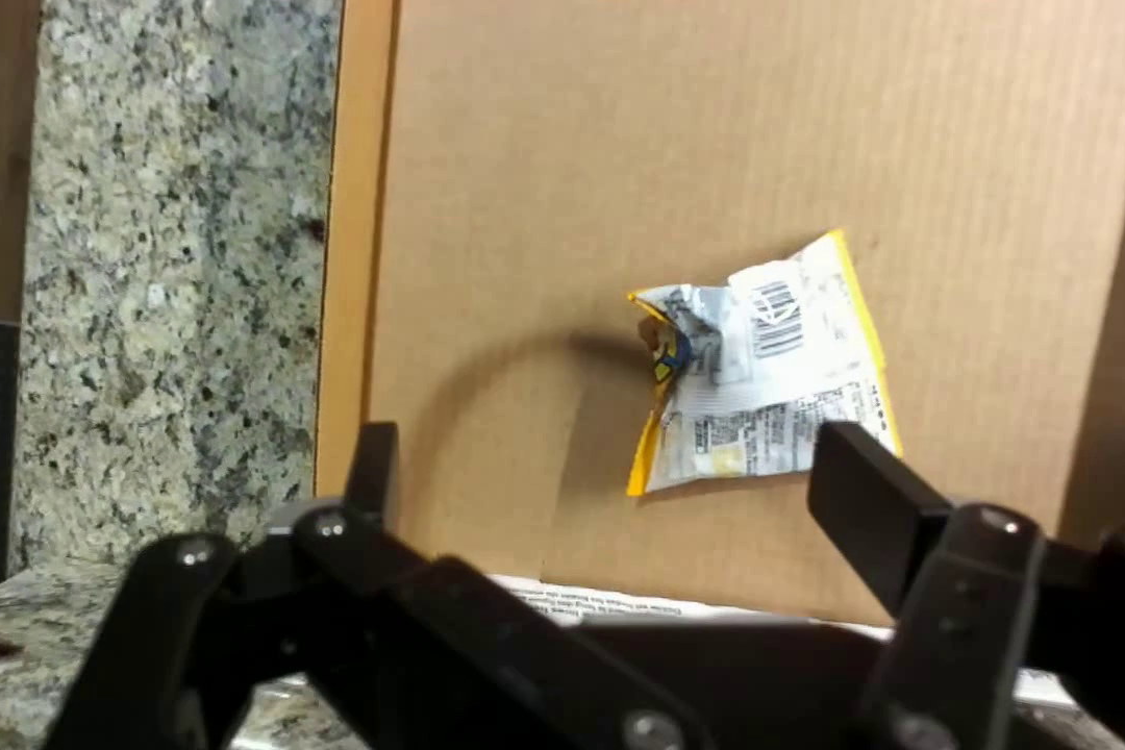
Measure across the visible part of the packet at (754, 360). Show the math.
True size ≈ 8.4 cm
Opposite edges: (656, 377), (879, 340)
Size in pixels = √((879 − 656)² + (377 − 340)²) = 226 px
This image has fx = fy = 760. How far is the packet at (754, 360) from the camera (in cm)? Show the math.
Depth = focal length × true size ÷ size in pixels = 760 × 8.4 ÷ 226 = 28.2 cm
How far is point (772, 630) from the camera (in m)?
0.10
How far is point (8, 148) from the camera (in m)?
1.24
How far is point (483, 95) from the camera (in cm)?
30.2
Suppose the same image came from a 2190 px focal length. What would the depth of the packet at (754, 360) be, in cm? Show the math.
Depth = focal length × true size ÷ size in pixels = 2190 × 8.4 ÷ 226 = 81.4 cm
